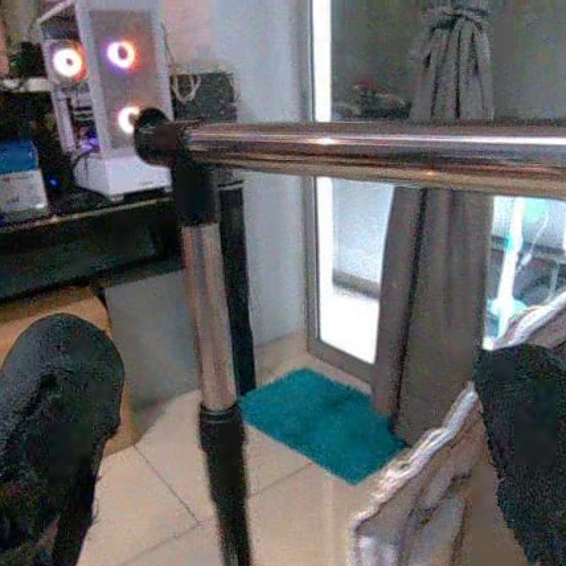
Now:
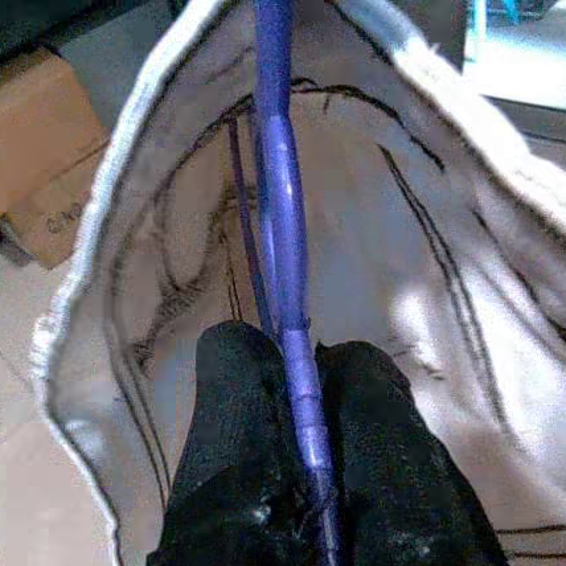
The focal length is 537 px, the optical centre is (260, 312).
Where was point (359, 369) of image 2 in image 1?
on the gripper
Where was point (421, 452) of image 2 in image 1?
on the gripper
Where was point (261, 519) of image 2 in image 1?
moved
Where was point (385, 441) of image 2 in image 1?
on the gripper
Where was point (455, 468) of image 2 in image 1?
on the gripper
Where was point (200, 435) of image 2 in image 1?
on the gripper
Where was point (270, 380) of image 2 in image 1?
on the gripper
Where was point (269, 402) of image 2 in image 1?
on the gripper
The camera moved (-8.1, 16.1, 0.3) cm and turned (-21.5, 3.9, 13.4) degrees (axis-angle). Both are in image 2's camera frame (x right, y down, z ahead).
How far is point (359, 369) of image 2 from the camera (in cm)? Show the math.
In image 1: it moves with the camera, so can't triangulate
Depth by eye ≈ 8.0 cm
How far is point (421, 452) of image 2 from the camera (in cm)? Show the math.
In image 1: it moves with the camera, so can't triangulate
Depth by eye ≈ 6.4 cm
